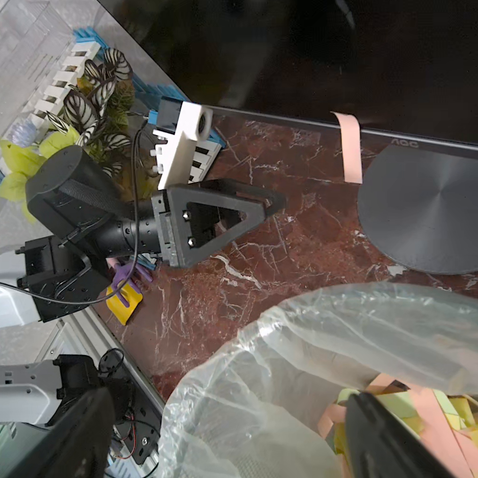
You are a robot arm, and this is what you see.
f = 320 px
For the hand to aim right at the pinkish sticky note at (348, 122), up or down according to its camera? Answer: up
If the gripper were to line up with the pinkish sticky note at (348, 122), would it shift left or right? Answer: right
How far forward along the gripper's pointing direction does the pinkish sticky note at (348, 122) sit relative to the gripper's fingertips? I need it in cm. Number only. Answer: 24.4
